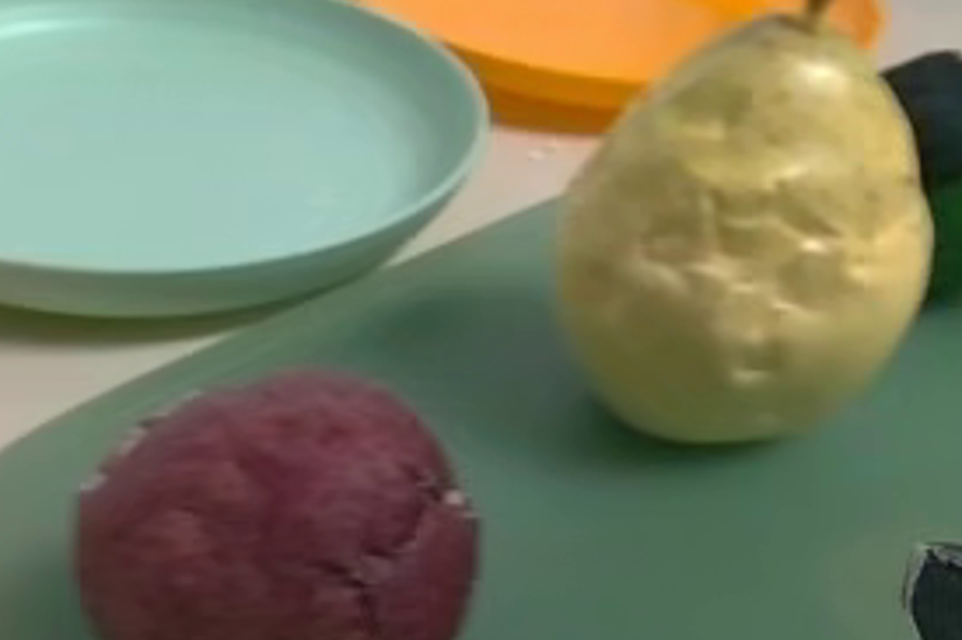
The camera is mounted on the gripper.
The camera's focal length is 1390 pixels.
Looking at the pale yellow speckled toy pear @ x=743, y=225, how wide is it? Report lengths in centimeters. My estimate is 7.4 centimeters.
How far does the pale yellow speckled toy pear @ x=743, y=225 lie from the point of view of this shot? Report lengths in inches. Looks like 9.9 inches.
